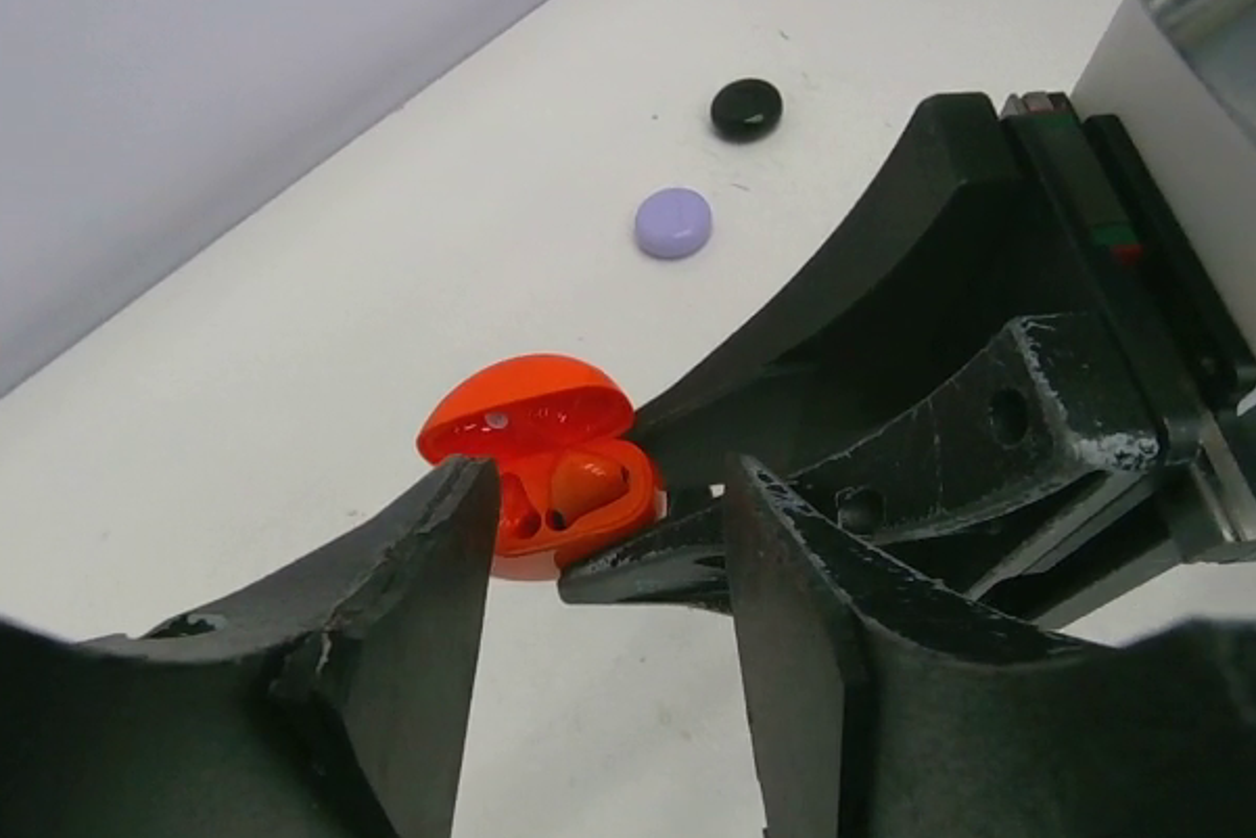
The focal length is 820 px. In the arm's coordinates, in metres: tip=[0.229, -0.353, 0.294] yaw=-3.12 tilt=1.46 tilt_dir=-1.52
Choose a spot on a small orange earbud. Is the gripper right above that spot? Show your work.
Small orange earbud: pixel (588, 481)
Going straight down, the gripper lands at: (628, 521)
Offset right in the image ≈ -0.008 m
Offset up in the image ≈ 0.008 m
Image right, in the arm's axes = (cos(yaw), sin(yaw)) = (cos(-3.12), sin(-3.12)) = (-1.000, -0.022)
Image up, in the arm's axes = (-sin(yaw), cos(yaw)) = (0.022, -1.000)
Move = offset right × image right + offset up × image up = -0.008 × (-1.000, -0.022) + 0.008 × (0.022, -1.000) = (0.008, -0.008) m
New position = tip + move = (0.229, -0.353) + (0.008, -0.008) = (0.237, -0.361) m
Length of the move = √(0.008² + (-0.008)²) = 0.011 m
Lined up (within 0.02 m)? 0.011 < 0.02, so yes
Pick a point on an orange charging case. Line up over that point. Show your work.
Orange charging case: pixel (536, 412)
Going straight down, the gripper lands at: (628, 521)
Offset right in the image ≈ -0.017 m
Offset up in the image ≈ 0.020 m
Image right, in the arm's axes = (cos(yaw), sin(yaw)) = (cos(-3.12), sin(-3.12)) = (-1.000, -0.022)
Image up, in the arm's axes = (-sin(yaw), cos(yaw)) = (0.022, -1.000)
Move = offset right × image right + offset up × image up = -0.017 × (-1.000, -0.022) + 0.020 × (0.022, -1.000) = (0.017, -0.020) m
New position = tip + move = (0.229, -0.353) + (0.017, -0.020) = (0.246, -0.373) m
Length of the move = √(0.017² + (-0.020)²) = 0.026 m
Lined up already (within 0.02 m)? 0.026 ≥ 0.02, so no
